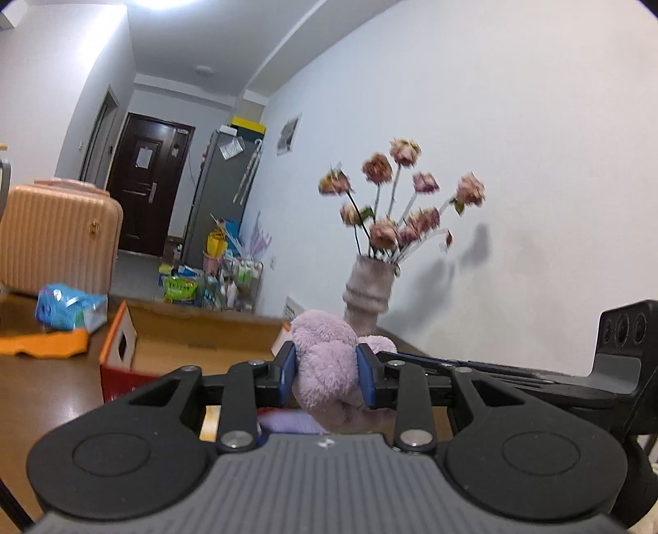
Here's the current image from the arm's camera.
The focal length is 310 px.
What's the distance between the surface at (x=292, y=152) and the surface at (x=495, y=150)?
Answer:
Straight line: 1.769 m.
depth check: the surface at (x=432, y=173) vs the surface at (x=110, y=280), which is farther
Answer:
That would be the surface at (x=432, y=173).
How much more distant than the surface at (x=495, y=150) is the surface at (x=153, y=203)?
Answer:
3.305 m more distance.
